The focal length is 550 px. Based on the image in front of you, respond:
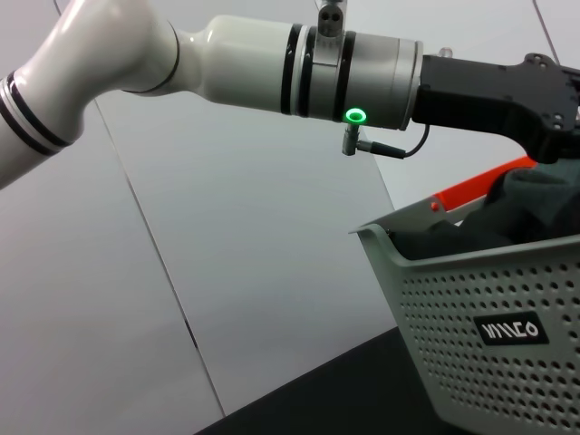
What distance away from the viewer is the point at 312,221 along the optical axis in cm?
86.0

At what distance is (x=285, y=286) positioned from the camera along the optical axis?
0.829m

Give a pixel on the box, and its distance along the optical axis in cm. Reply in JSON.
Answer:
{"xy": [489, 309], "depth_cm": 37.2}

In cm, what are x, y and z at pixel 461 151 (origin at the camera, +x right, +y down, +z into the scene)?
(22.2, -9.0, 73.9)

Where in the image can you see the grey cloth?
(535, 194)

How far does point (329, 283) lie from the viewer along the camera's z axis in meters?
0.858

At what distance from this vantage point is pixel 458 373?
43.3cm

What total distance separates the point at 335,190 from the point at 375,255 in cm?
42.1

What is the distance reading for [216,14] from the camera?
83.5cm

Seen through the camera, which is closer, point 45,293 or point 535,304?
point 535,304

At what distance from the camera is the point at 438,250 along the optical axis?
1.377 feet

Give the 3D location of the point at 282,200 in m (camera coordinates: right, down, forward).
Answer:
(-0.021, -0.028, 0.845)

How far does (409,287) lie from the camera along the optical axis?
0.447 metres

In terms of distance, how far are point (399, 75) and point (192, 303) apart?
0.526 meters

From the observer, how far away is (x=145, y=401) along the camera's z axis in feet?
2.415

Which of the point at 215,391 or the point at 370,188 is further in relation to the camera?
the point at 370,188

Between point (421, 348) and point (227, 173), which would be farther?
point (227, 173)

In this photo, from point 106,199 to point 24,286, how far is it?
0.489 ft

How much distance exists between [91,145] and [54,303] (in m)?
0.214
